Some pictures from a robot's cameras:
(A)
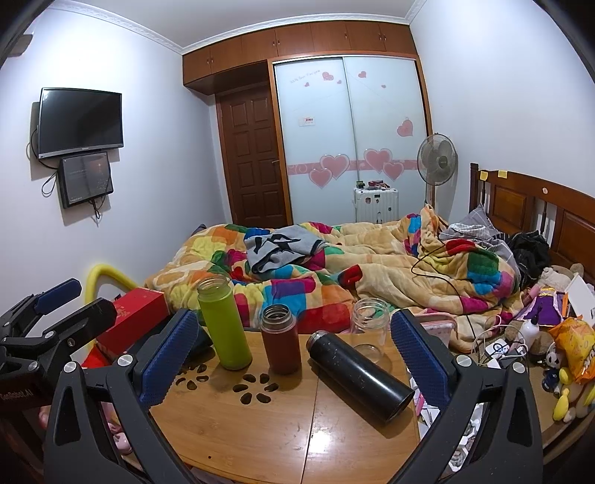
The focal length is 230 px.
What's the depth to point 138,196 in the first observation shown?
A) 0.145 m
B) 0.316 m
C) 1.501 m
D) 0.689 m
C
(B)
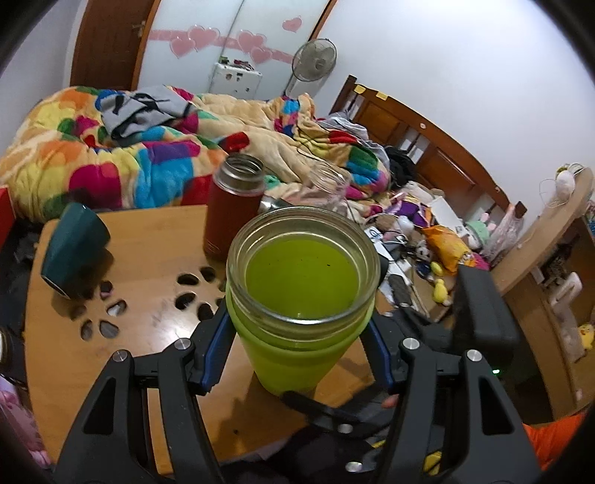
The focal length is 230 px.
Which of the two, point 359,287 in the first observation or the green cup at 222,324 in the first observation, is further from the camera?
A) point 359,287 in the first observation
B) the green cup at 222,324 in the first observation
A
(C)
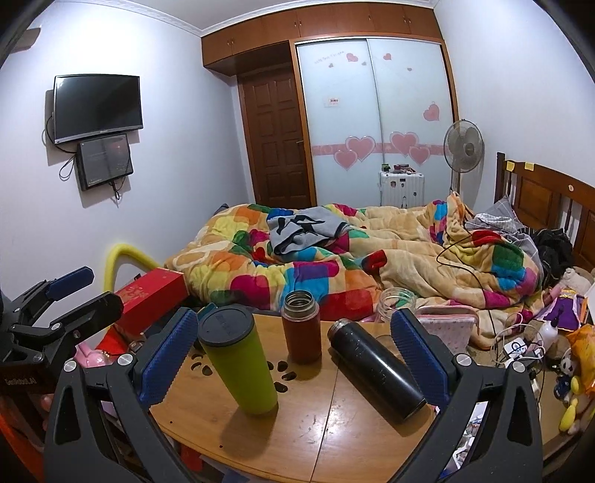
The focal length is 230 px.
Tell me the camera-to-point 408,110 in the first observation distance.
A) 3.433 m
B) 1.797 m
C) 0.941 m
B
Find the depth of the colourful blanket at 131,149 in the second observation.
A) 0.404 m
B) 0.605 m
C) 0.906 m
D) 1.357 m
A
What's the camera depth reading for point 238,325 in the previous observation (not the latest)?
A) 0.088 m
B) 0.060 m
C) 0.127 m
A
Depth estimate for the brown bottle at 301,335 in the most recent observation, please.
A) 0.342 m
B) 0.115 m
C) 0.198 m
A
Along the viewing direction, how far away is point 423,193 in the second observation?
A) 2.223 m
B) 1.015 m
B
